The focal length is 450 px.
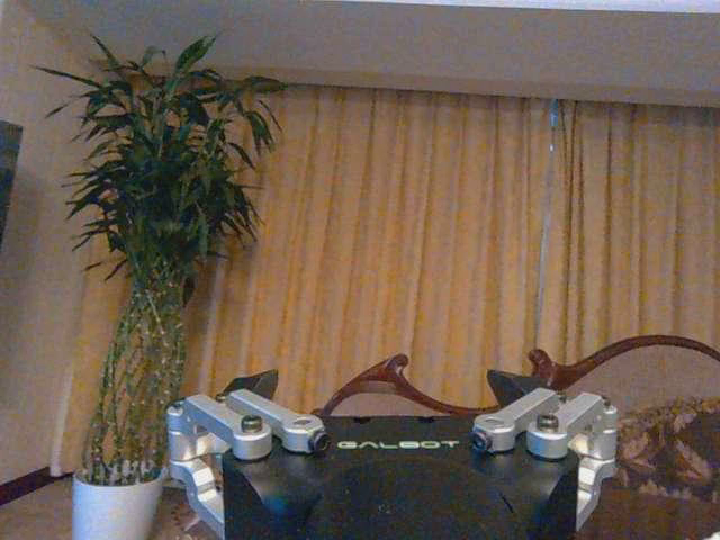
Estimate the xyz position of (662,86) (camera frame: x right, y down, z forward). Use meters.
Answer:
(1.456, -0.920, 2.123)

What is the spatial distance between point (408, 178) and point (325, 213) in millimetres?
496

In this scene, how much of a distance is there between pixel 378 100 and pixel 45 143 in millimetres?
1708

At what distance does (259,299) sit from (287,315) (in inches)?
7.01

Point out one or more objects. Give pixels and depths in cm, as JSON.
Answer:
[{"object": "white pot", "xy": [111, 506], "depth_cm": 157.2}]

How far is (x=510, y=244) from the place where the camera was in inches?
91.86

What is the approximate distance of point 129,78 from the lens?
7.852ft

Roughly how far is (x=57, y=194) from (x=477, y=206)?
217.4 centimetres

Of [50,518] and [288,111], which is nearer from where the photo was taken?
[50,518]

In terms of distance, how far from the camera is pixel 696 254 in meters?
2.29

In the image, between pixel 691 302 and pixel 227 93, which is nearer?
pixel 227 93

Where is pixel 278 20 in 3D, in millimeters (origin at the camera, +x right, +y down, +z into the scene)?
(-360, -1107, 1906)

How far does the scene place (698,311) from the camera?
225.4 centimetres

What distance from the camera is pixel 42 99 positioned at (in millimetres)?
2085

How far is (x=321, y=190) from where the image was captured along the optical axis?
245.9 cm

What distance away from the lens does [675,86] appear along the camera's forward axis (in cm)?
211.1

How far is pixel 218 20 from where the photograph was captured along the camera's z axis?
1944 millimetres
